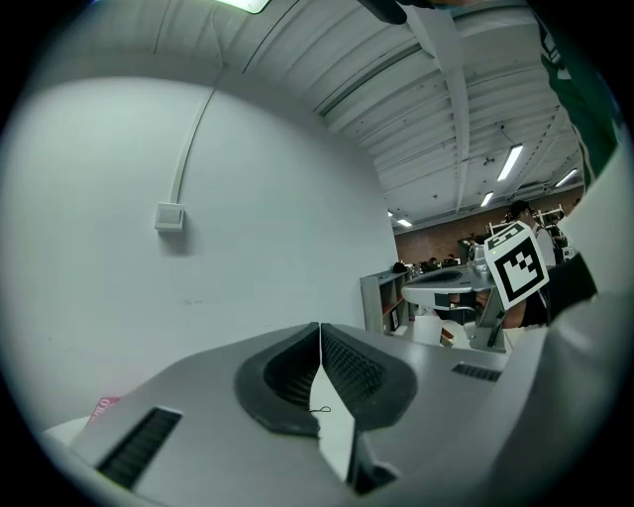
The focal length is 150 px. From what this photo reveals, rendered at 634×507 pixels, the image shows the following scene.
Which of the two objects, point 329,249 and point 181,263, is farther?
point 329,249

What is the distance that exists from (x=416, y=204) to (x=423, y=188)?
93.2cm

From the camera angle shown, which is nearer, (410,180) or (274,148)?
(274,148)

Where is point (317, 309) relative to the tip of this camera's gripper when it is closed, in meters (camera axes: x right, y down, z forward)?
(-0.006, 0.226, 0.593)

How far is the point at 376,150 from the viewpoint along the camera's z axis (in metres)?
1.687

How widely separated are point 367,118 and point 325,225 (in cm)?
137.4

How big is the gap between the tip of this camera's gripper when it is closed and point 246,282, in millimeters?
480

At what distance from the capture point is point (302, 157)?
0.839 metres

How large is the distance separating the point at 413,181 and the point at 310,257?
116.29 inches

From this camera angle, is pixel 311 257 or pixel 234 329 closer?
pixel 234 329

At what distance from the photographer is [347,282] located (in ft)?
2.947

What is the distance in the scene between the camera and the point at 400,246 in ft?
16.494

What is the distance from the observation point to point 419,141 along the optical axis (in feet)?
4.850

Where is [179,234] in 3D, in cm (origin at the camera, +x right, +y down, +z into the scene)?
(-44.1, -5.9, 37.8)

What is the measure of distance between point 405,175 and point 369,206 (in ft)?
5.711

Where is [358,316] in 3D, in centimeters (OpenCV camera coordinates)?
(27.0, 42.1, 92.0)

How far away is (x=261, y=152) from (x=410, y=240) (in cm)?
555.6

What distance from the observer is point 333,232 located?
894 mm

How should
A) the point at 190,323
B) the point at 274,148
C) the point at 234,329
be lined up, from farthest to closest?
the point at 274,148 → the point at 234,329 → the point at 190,323

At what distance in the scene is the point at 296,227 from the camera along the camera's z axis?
71.2 cm

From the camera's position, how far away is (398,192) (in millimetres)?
2926

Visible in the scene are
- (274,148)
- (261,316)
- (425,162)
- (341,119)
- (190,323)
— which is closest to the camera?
(190,323)

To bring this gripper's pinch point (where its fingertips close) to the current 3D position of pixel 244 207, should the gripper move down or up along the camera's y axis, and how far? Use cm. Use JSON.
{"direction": "up", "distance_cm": 23.4}

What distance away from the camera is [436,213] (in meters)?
4.179

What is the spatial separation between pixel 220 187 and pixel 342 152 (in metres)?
1.165

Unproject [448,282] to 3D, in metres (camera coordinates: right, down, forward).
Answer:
(0.184, 0.042, 0.167)

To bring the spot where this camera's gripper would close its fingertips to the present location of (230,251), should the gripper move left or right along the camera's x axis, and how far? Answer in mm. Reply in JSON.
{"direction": "left", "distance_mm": 316}
